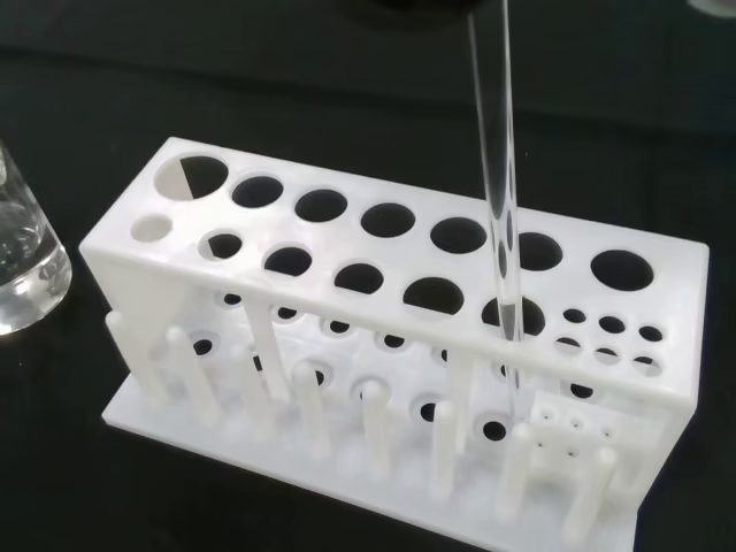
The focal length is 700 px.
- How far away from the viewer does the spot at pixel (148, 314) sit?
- Approx. 31.1 cm
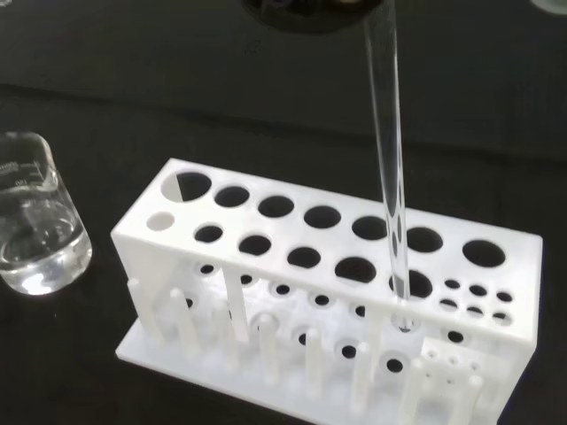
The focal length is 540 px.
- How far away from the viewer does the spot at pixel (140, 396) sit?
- Approx. 33.3 cm
